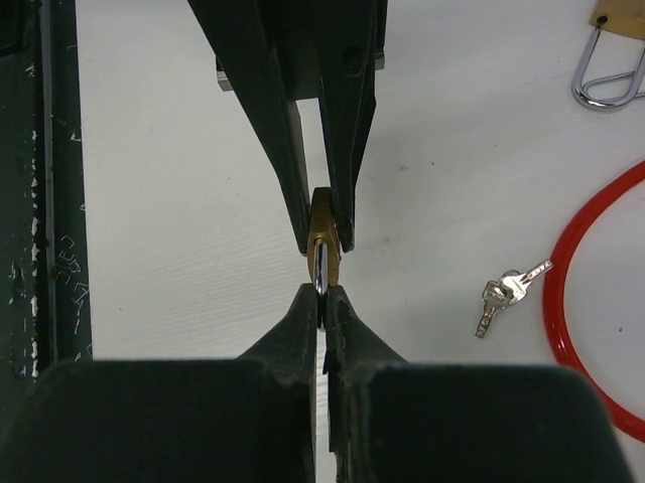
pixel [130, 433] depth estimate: 0.03 m
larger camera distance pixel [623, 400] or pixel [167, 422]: pixel [623, 400]
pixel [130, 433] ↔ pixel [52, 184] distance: 0.41 m
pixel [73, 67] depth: 0.39 m
